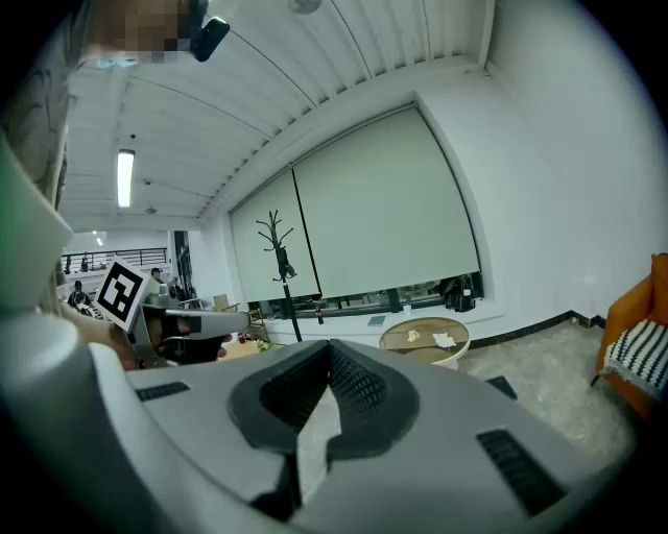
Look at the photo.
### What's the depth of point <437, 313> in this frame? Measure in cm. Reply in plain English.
In camera coordinates, point <437, 313> has a depth of 128 cm.

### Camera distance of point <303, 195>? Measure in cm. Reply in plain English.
Seen from the camera, point <303, 195> lies at a depth of 196 cm.

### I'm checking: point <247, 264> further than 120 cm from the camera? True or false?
true

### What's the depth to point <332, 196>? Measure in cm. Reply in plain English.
The camera is separated from point <332, 196> by 177 cm.

